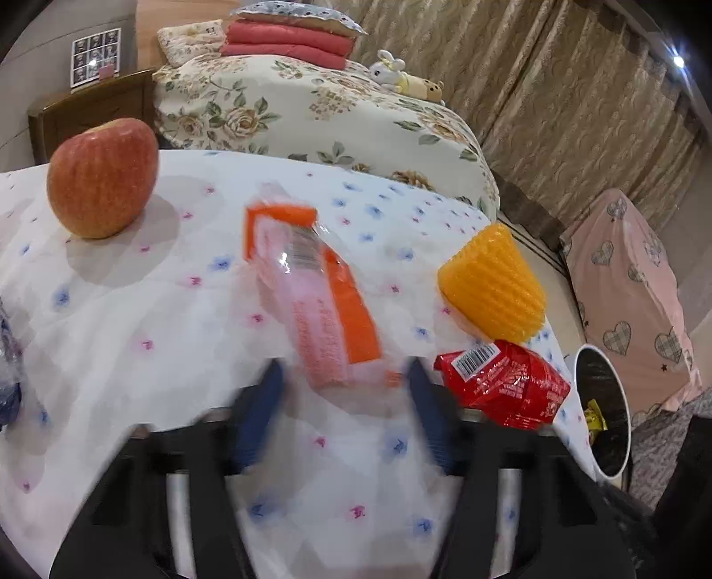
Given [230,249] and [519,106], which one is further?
[519,106]

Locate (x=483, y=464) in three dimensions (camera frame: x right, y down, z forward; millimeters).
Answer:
(36, 44, 54)

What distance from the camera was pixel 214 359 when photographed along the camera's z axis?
0.120m

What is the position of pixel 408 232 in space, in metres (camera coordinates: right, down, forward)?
(0.058, -0.053, 0.233)

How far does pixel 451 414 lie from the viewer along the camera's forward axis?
76mm

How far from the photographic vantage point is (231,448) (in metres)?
0.065

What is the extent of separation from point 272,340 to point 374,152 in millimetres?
738

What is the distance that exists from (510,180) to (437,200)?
1799 mm

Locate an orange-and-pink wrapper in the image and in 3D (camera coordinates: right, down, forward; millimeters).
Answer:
[311,290], at (-13, -1, 117)

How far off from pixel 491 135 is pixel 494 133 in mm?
24

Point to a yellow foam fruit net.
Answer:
(494, 285)

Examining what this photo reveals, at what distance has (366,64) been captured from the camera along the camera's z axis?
1.362 metres

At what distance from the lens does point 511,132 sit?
1327mm

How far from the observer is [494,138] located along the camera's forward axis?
4.628ft

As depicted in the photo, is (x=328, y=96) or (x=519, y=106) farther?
(x=519, y=106)

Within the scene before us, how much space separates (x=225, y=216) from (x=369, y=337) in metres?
0.141

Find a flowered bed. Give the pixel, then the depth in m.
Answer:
(334,116), 0.702 m

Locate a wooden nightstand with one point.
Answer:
[89, 111]

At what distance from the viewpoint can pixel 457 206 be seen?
12.23 inches

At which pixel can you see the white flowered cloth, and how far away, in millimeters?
(133, 321), 115 millimeters

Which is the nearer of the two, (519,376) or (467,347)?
(519,376)

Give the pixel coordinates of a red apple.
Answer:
[103,177]

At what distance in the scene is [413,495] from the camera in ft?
0.338
